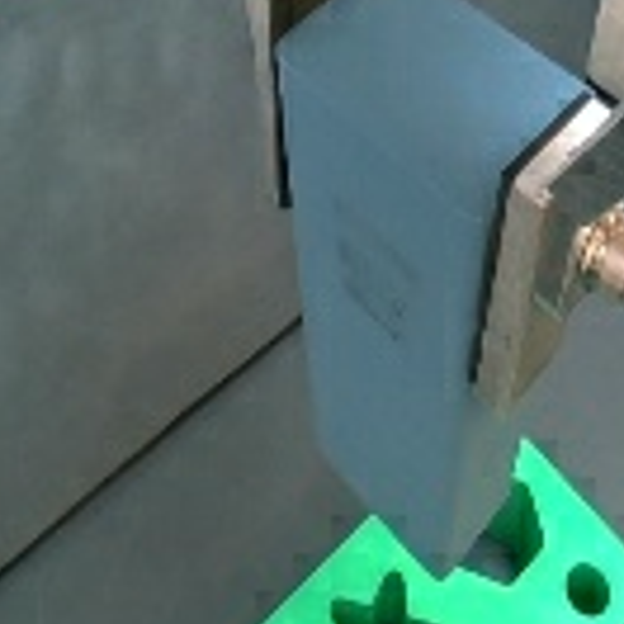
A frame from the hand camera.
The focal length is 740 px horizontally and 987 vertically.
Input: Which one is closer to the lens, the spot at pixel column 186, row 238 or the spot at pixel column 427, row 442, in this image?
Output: the spot at pixel column 427, row 442
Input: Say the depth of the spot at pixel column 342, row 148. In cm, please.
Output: 13.4 centimetres
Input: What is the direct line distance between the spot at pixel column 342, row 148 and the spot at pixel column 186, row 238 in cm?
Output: 34.8 centimetres
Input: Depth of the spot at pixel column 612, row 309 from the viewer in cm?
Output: 51.2 centimetres
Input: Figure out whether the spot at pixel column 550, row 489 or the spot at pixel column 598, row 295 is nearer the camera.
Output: the spot at pixel column 550, row 489
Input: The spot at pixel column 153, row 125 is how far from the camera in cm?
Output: 47.7 centimetres
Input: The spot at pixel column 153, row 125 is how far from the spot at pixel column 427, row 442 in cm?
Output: 35.8 centimetres
